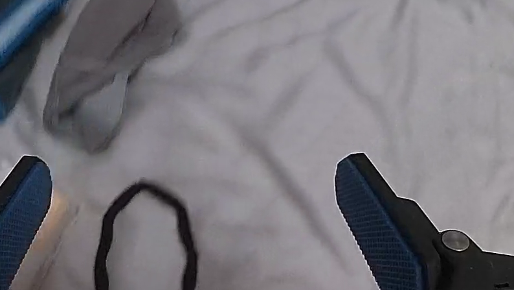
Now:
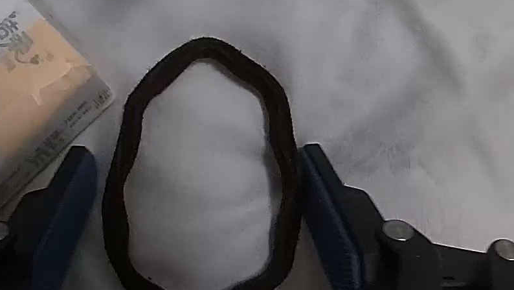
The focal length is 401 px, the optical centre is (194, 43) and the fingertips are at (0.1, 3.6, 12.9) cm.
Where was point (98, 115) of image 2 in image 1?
[86, 225]
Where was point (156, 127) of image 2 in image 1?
[120, 228]
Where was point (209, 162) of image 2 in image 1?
[150, 246]
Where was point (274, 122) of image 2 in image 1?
[182, 225]
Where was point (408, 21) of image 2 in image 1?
[264, 161]
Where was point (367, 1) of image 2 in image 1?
[239, 150]
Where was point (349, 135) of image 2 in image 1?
[224, 230]
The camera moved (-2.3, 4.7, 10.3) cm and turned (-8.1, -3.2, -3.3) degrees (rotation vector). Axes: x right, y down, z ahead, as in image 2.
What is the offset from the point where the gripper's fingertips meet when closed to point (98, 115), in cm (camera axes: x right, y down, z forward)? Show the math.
Same point in image 1: (86, 225)
Lens distortion: too large to triangulate
Estimated depth ≈ 11.6 cm
Right of the camera = (x - centre x) · depth / focal length = (98 - 194) · 11.6 / 401 = -2.8 cm
Down from the camera = (y - centre y) · depth / focal length = (115 - 43) · 11.6 / 401 = 2.1 cm
From the fingertips = (right, down, depth) - fingertips = (-2.8, 2.1, 11.6) - (0.1, 3.6, 12.9) = (-2.9, -1.5, -1.3) cm
Would the fingertips close on that exact spot? maybe
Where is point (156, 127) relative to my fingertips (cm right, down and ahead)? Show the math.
Same point in image 1: (120, 228)
Lens distortion: too large to triangulate
Estimated depth ≈ 11.3 cm
Right of the camera = (x - centre x) · depth / focal length = (156 - 194) · 11.3 / 401 = -1.1 cm
Down from the camera = (y - centre y) · depth / focal length = (127 - 43) · 11.3 / 401 = 2.4 cm
From the fingertips = (right, down, depth) - fingertips = (-1.1, 2.4, 11.3) - (0.1, 3.6, 12.9) = (-1.2, -1.2, -1.6) cm
Would the fingertips close on that exact spot? maybe
